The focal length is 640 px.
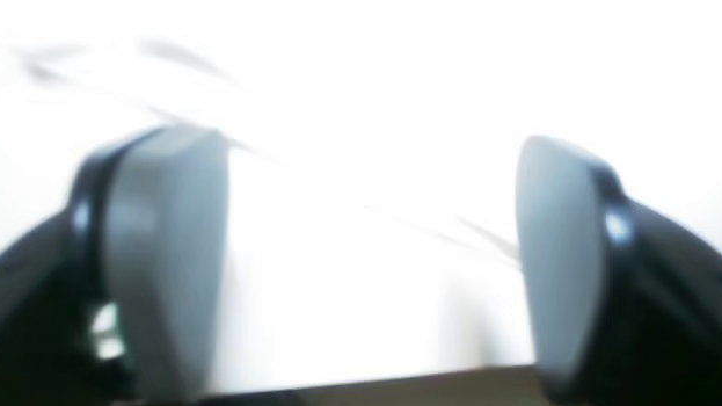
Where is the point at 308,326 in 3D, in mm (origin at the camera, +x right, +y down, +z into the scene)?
(-14, 33, 167)

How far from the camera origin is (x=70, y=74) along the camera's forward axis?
0.580 feet

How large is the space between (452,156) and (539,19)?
0.045 meters

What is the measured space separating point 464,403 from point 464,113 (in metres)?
0.744

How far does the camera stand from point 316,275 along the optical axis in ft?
0.552

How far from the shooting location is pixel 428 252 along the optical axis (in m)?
0.168

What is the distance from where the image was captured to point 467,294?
0.166 meters

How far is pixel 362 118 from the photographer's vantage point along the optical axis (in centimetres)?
17.3

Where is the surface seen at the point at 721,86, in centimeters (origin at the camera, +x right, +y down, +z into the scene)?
(9.8, -3.2, 17.3)

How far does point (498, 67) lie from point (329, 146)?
0.051 meters

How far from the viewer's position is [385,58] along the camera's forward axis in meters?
0.175

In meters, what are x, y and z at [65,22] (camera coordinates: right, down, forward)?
(-0.082, -0.050, 0.179)

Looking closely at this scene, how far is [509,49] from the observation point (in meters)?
0.175

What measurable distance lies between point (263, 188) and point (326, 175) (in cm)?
1.7

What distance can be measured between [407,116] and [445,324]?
0.185ft

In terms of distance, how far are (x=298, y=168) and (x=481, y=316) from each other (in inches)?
2.45

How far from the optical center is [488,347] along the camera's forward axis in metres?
0.164

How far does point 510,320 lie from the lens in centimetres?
16.5
